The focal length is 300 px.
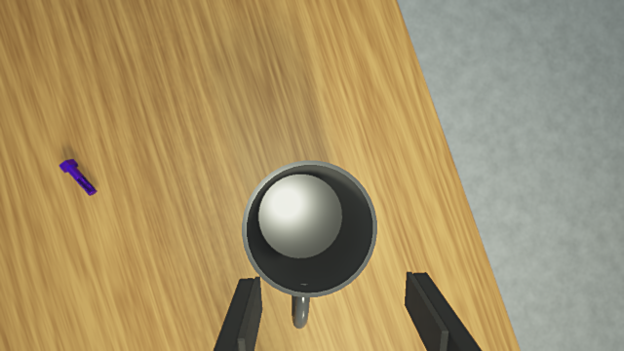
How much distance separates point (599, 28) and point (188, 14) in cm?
183.5

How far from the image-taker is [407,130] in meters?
0.32

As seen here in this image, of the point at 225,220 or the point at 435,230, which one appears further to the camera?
the point at 435,230

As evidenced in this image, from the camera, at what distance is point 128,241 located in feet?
0.93

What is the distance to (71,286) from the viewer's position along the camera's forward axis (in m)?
0.28

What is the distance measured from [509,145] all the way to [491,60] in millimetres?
373

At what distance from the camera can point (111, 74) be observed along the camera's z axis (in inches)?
11.49

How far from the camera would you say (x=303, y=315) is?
20.6 centimetres

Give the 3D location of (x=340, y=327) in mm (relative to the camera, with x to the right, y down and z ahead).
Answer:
(29, 153, 300)

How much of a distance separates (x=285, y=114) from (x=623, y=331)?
1.82 m

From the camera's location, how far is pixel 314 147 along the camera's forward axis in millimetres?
308

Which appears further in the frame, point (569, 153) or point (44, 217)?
point (569, 153)

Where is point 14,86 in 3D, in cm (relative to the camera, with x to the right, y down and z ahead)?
(-28.2, -8.5, 28.2)

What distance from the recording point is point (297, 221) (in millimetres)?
298

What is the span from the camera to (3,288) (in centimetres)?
27.1

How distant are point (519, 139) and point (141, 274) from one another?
57.67 inches

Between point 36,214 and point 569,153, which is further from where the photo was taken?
point 569,153
